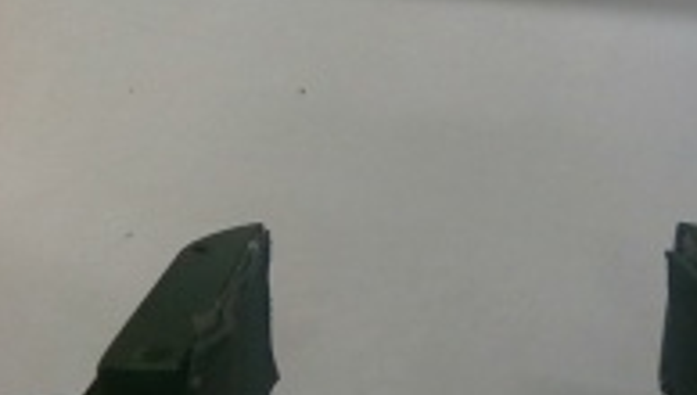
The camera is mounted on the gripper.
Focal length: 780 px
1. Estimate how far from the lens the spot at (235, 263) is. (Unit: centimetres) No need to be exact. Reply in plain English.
Along the camera's viewing axis, the spot at (235, 263) is 9 cm out.
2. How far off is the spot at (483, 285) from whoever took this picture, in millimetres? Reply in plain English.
From the viewpoint of this photo, the spot at (483, 285) is 139 mm away.
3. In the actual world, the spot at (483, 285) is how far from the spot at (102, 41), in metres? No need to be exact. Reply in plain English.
As the crow flies, the spot at (483, 285) to the spot at (102, 41) is 0.12 m.
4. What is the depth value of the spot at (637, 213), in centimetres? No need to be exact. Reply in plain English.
The depth of the spot at (637, 213) is 14 cm.
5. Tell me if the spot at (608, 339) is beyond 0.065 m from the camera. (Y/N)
Y
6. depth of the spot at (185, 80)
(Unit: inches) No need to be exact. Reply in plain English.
The spot at (185, 80) lies at roughly 7 in from the camera.
